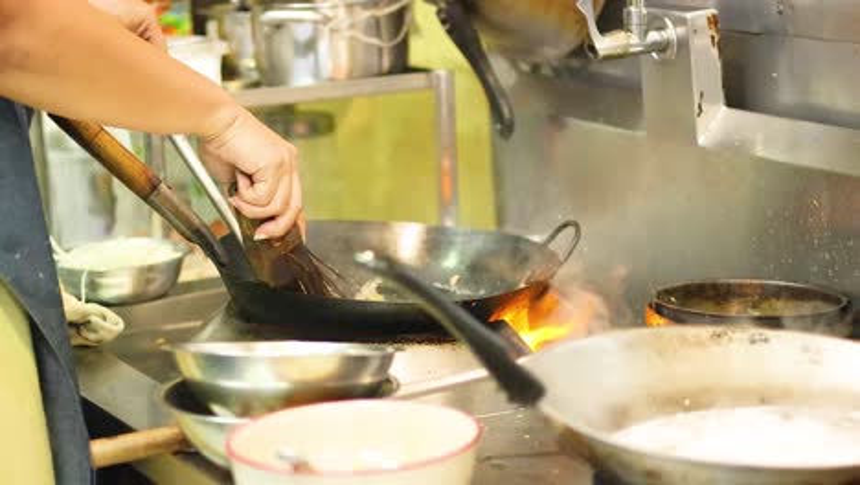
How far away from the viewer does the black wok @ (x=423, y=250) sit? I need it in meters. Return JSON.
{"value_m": 2.366}
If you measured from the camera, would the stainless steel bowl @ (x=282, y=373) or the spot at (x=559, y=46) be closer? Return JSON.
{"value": "stainless steel bowl @ (x=282, y=373)"}
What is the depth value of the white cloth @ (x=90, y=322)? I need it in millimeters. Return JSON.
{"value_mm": 2205}
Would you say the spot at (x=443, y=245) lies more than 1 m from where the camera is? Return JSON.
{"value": true}
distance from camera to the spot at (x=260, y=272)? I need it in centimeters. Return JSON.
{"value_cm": 213.0}
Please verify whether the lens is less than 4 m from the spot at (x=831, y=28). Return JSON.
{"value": true}
